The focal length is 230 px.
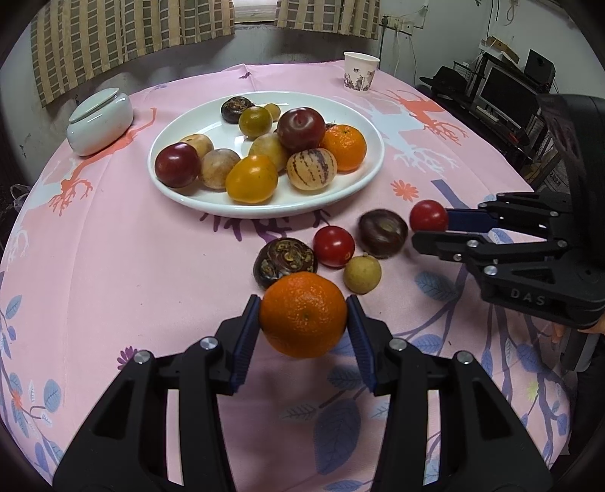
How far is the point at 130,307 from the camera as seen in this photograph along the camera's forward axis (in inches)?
5.35

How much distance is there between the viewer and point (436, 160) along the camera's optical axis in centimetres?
27.7

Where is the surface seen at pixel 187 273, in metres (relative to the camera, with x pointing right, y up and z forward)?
(-0.086, -0.025, 0.158)

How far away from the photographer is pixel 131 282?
147 millimetres

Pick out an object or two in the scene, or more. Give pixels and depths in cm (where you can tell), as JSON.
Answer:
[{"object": "dark chestnut", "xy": [382, 228], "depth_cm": 17.3}, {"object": "paper cup", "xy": [359, 71], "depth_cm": 35.3}, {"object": "white lidded jar", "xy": [100, 121]}, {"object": "orange mandarin", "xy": [303, 315], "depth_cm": 9.9}, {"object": "pink tablecloth", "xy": [132, 273], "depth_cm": 15.2}, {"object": "white plate", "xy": [362, 181], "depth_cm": 17.7}]

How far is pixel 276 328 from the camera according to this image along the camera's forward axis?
10.2 cm

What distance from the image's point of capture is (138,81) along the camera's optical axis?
2.044 ft

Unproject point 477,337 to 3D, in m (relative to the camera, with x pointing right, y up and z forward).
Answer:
(0.145, -0.080, 0.141)

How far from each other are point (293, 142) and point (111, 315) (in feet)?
0.664

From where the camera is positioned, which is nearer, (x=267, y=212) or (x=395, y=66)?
(x=267, y=212)

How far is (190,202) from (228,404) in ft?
0.452

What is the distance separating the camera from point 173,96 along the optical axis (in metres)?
0.352

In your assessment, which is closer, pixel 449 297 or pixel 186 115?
pixel 449 297

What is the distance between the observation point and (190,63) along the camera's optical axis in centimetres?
67.9

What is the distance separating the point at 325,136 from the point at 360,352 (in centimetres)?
18.8

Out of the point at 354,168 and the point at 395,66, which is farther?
the point at 395,66

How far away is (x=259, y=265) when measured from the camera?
0.149 meters

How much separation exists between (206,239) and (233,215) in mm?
38
